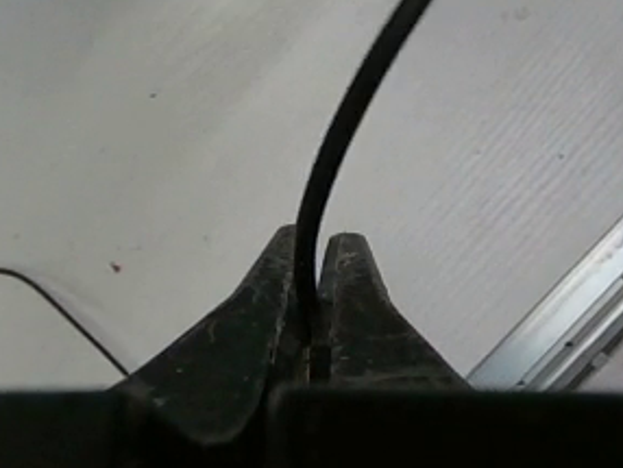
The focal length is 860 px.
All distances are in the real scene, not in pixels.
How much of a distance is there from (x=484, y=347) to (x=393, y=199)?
0.272 feet

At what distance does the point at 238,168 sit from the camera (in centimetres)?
39.6

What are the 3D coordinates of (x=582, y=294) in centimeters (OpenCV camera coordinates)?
(12.8, 2.8, 40.0)

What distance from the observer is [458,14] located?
1.239 ft

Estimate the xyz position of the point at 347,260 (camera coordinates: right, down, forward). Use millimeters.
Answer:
(5, 4, 127)

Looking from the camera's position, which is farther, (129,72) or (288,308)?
(129,72)

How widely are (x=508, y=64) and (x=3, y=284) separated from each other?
257 millimetres

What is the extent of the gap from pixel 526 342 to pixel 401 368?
0.333 metres

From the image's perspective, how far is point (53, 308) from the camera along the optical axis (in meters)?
0.414

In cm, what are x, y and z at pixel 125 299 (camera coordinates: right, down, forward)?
(-8.7, 3.0, 41.1)

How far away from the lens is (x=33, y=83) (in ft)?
1.293

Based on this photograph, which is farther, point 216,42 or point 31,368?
point 31,368

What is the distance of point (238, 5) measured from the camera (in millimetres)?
382

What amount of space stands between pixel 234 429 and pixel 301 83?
1.088 feet

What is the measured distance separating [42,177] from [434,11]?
19.6cm

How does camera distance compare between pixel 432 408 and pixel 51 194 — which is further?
pixel 51 194

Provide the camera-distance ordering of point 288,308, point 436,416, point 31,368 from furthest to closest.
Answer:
point 31,368, point 288,308, point 436,416

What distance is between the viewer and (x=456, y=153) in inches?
15.34

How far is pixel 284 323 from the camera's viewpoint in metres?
0.102

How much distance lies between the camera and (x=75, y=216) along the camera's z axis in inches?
15.94

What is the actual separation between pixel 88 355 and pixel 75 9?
0.532 feet

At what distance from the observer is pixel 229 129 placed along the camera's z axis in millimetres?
393

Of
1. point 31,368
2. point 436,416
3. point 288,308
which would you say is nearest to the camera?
point 436,416
